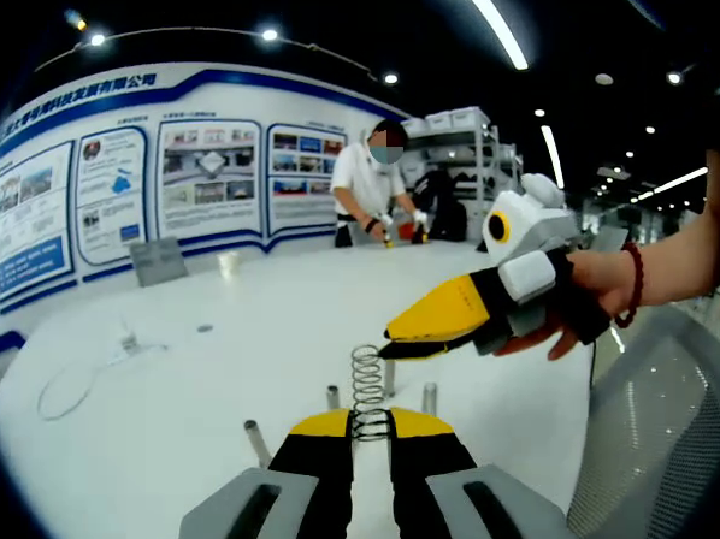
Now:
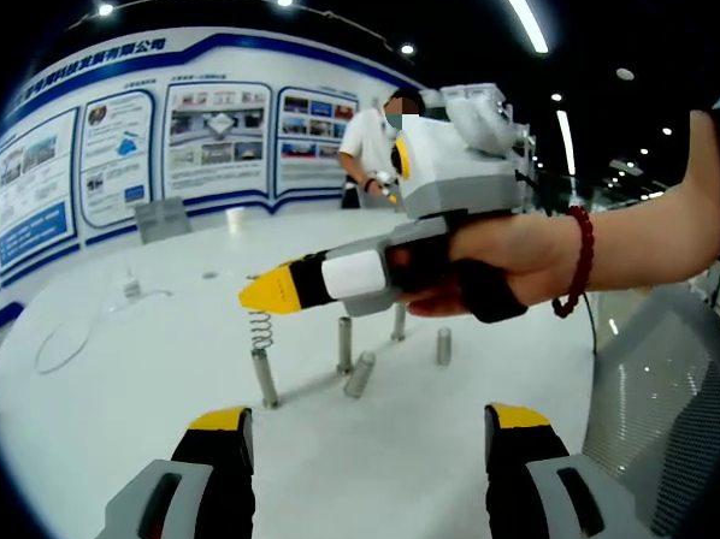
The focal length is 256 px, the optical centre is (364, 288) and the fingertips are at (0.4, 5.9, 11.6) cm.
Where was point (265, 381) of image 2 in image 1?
[259, 451]
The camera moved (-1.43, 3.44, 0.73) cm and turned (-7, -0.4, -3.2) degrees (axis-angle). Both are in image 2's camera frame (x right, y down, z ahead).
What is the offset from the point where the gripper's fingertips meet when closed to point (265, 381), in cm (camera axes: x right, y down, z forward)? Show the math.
Match in image 1: (259, 451)
Lens distortion: too large to triangulate
Depth ≈ 17.6 cm
Right of the camera ≈ -7.6 cm
Down from the camera ≈ 7.1 cm
From the fingertips = (right, down, depth) − fingertips = (-7.6, 7.1, 17.6) − (0.4, 5.9, 11.6) = (-8.0, 1.2, 6.0) cm
Between the fingers? no
